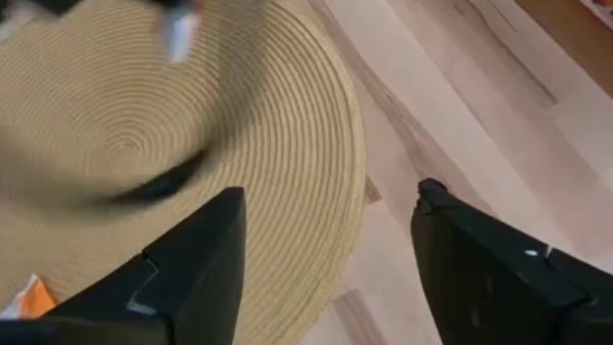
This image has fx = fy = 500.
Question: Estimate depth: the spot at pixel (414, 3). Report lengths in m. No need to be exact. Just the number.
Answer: 0.40

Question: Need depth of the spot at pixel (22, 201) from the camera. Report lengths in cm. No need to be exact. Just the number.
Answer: 37

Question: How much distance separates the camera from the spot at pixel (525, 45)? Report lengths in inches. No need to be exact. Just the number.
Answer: 15

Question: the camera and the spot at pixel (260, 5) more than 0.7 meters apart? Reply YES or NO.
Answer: NO.

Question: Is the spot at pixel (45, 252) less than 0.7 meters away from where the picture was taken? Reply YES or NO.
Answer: YES.

